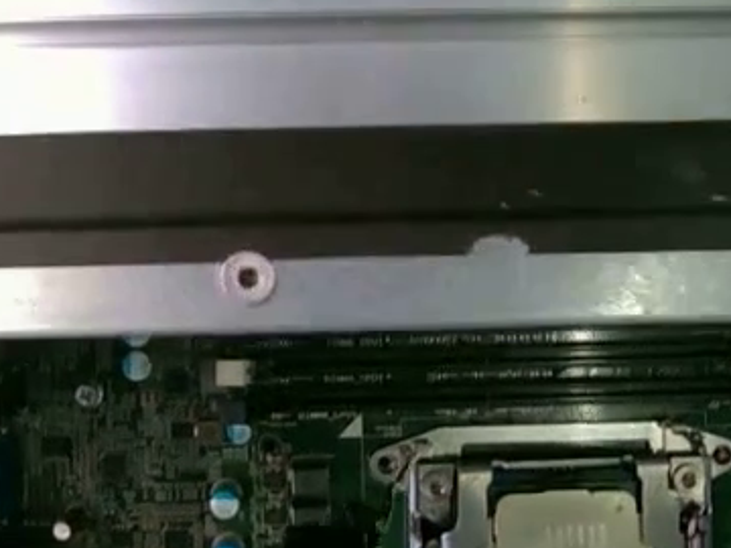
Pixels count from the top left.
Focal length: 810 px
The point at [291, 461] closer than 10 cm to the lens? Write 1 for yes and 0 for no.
0

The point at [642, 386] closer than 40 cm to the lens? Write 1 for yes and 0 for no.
1

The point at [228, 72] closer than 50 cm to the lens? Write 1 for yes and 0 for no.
1

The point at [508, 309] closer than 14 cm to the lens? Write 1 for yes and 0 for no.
1

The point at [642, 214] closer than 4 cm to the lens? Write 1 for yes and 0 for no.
0

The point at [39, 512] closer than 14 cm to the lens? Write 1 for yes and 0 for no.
0

